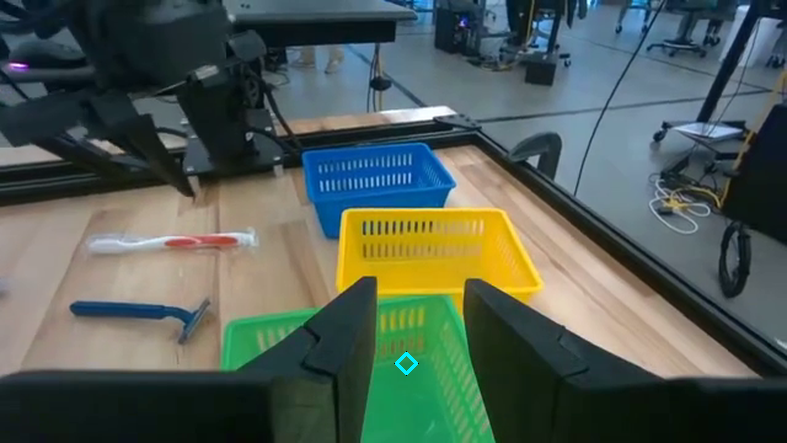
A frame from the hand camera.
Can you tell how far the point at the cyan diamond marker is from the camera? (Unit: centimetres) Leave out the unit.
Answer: 29.9
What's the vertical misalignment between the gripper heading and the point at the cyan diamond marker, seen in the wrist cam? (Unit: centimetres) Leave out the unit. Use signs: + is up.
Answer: -14.8
